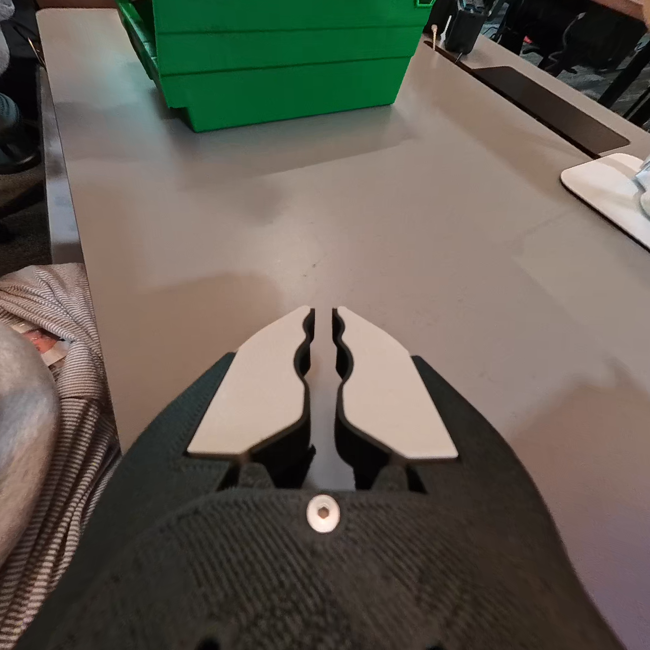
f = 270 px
Input: Where along the depth axis is point (566, 5), counting from the camera?
Output: 118.4 cm
Input: Which object, point (2, 359) or point (488, 444), has more distance to the camera?
Output: point (2, 359)
Input: If you measured from the camera, how much farther would point (414, 134) be than point (27, 319)?
Output: 8.2 cm
Input: Give the depth of point (157, 111) relative to the camera.
Output: 29.6 cm
Input: What's the camera's distance to point (401, 164)?
Output: 30.4 cm
Input: Please determine how far apart point (414, 134) and point (566, 5) are.
Output: 170.6 cm
Input: How much distance lies between point (2, 359) and point (157, 111), point to point?
Output: 28.0 cm
